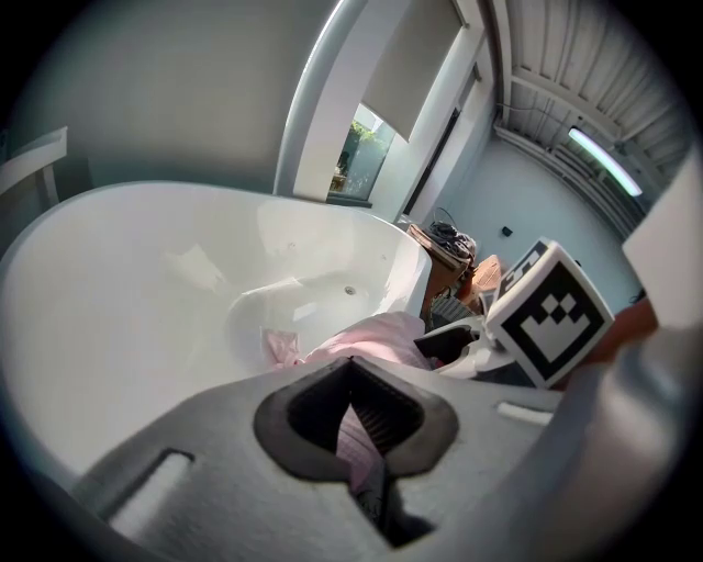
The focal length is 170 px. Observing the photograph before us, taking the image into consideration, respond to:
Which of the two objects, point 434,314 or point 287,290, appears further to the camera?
point 434,314

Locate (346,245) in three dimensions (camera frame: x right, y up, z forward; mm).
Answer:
(-21, 188, 971)

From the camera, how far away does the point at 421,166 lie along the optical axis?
3.726 feet

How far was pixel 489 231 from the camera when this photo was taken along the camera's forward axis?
8.308 feet

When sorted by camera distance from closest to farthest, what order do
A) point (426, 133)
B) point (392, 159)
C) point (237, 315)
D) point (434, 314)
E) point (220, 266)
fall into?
point (220, 266)
point (237, 315)
point (434, 314)
point (426, 133)
point (392, 159)

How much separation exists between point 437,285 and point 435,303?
272 mm

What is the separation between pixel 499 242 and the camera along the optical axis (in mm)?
2463

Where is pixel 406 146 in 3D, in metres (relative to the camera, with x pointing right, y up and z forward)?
(0.476, 1.097, 1.141)

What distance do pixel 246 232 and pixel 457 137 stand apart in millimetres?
2376

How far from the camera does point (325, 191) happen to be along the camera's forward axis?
76.5cm

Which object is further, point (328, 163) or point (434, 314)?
point (434, 314)

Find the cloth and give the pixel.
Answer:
(368, 336)

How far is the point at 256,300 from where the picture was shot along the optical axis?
685mm

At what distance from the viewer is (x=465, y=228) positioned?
2.81m

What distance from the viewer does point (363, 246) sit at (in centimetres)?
99.9

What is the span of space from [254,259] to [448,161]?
2254mm

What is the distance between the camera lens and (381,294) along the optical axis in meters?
0.98

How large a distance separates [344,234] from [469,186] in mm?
3154
